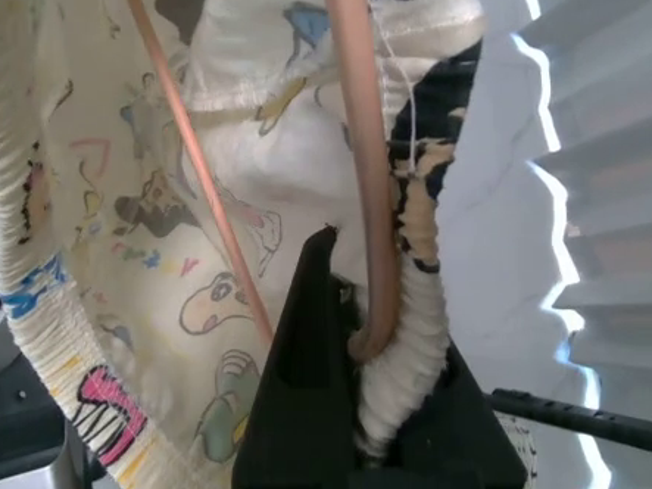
1. Could you work out the distance between the point at 648,229 and the point at 568,153, in m? Roughly is fine. Tell me briefly.
Close to 0.3 meters.
2. Could you work out the distance between the point at 2,469 and the point at 617,479, in m? Roughly is fine. Tell me briefly.
Close to 1.6 meters.
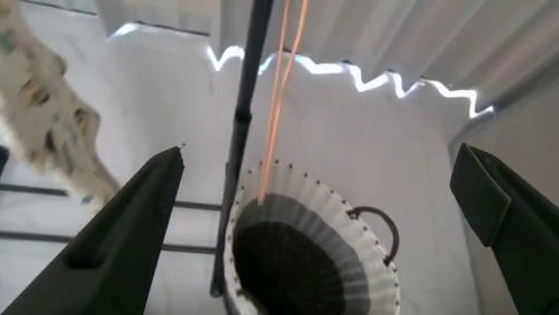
3. Could you work out the distance between the point at 162,304 and the point at 350,271, in m? Roughly is fine. Tell me briefly.
Close to 0.6 meters.
4. Could you work out the distance between the point at 189,75 and the point at 489,124, in m? Roughly is fine. Tell me briefly.
Close to 1.1 meters.
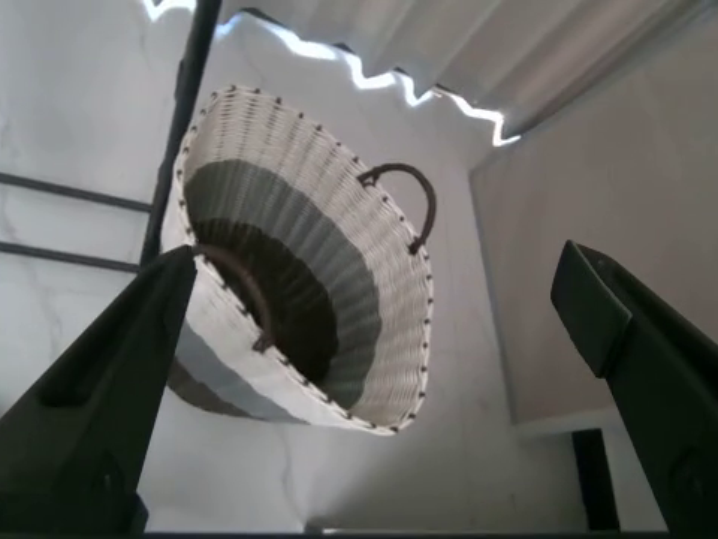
5. Could you work out the distance between the point at 461,337 and the point at 243,509, in m? Roughly is fine. Tell me briefly.
Close to 0.7 meters.
6. Could you work out the distance between the point at 274,506 and the point at 621,181, in m? Roughly is fine. Tell me briefly.
Close to 1.0 meters.
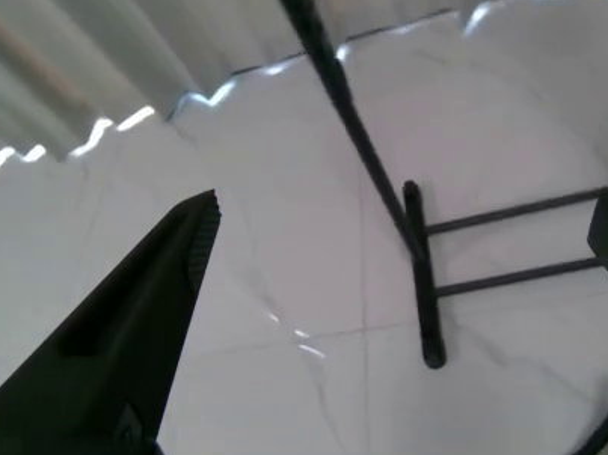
7. Could you work out the distance between the point at 563,107 and the point at 242,344, in m? Roughly is fine. Tell me briefly.
Close to 0.9 meters.
8. Could you work out the distance between the point at 308,110 and the point at 248,142, in m? Roughly is fine. Tell me briefly.
Close to 0.2 meters.
